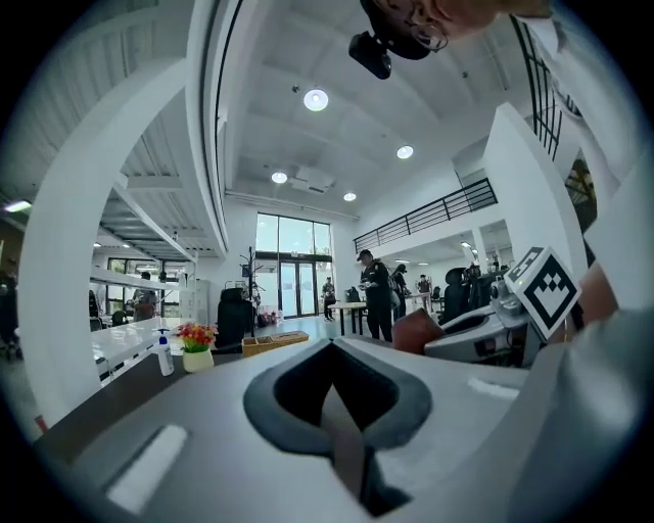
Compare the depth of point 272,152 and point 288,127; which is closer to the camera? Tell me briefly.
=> Point 288,127 is closer.
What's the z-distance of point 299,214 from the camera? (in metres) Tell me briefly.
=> Around 6.40m.
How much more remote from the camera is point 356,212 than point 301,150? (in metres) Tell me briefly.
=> It's 3.02m deeper.
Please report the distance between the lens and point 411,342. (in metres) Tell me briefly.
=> Around 0.20m.
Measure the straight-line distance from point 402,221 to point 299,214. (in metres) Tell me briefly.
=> Best guess: 4.12m.
